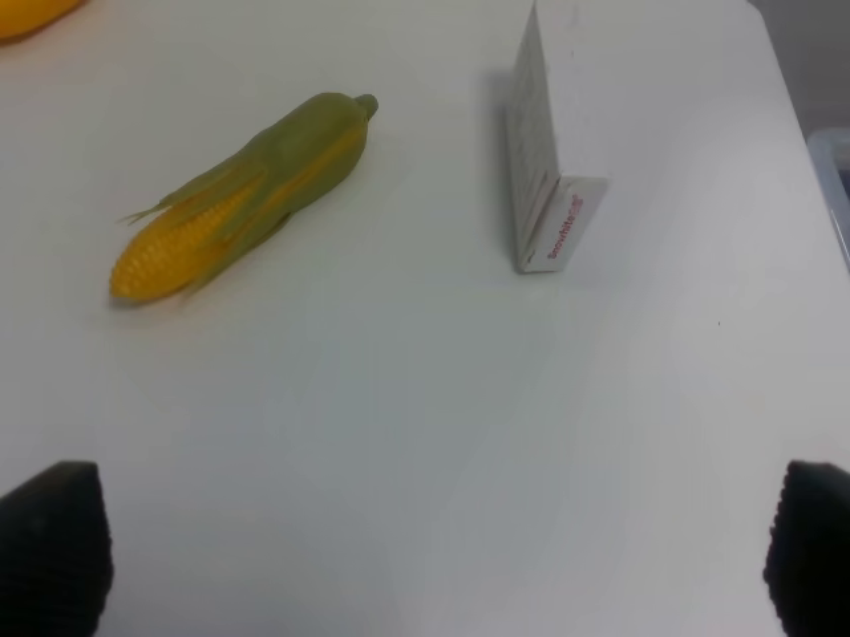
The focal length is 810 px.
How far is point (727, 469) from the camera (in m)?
0.410
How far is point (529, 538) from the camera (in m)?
0.385
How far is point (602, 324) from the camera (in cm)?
45.9
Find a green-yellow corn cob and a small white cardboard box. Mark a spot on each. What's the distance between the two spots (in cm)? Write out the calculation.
Green-yellow corn cob: at (241, 202), depth ~ 45.0 cm
Small white cardboard box: at (559, 171), depth ~ 41.3 cm
Gap in the image plane ~ 17.1 cm
Depth gap = 45.0 - 41.3 = 3.7 cm
Total distance = sqrt(gap in the image plane**2 + depth gap**2) = sqrt(17.1**2 + 3.7**2) = 17.5 cm
